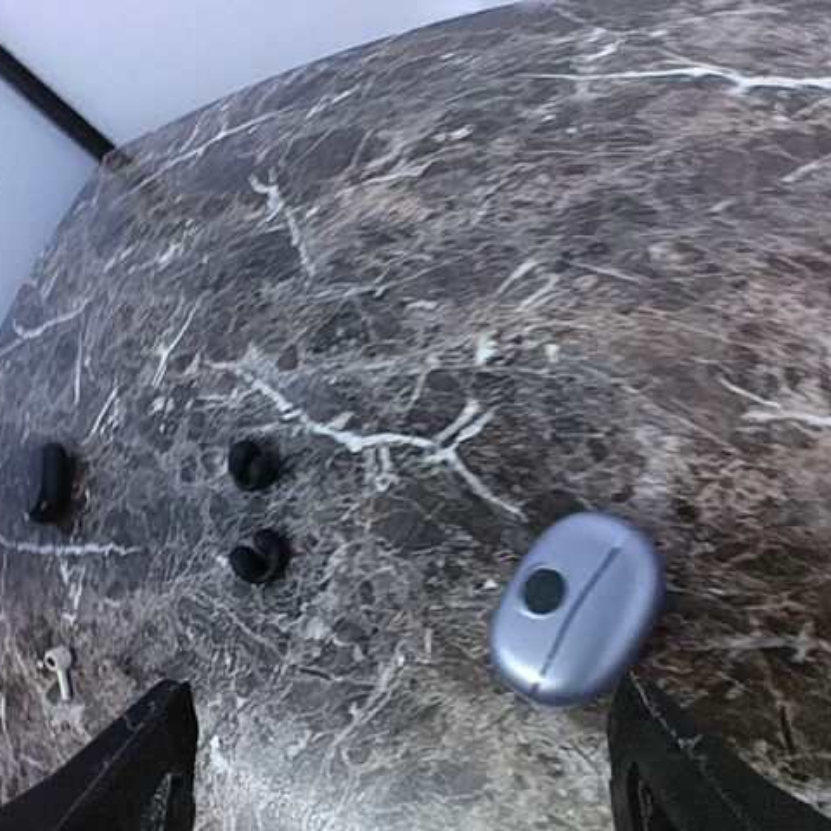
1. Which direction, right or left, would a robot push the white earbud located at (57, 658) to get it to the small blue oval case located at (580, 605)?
Right.
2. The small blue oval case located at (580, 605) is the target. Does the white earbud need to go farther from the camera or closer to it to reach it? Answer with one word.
Closer.
